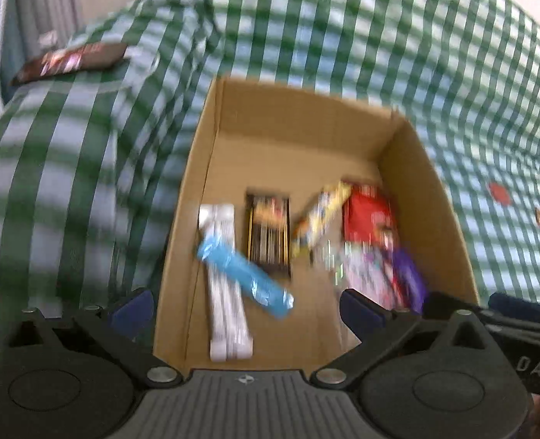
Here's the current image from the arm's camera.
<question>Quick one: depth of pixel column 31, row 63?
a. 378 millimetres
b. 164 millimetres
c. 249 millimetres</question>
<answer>c.</answer>
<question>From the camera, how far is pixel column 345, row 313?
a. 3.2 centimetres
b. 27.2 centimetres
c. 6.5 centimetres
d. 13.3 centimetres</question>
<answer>d.</answer>
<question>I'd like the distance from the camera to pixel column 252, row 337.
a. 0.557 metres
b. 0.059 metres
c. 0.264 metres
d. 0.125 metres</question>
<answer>c.</answer>
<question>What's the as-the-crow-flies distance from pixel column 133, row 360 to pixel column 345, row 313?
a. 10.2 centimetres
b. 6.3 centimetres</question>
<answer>a.</answer>
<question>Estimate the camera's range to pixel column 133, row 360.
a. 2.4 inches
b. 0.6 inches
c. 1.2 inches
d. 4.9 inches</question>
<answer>a.</answer>
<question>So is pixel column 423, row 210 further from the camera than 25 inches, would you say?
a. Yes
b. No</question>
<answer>b.</answer>
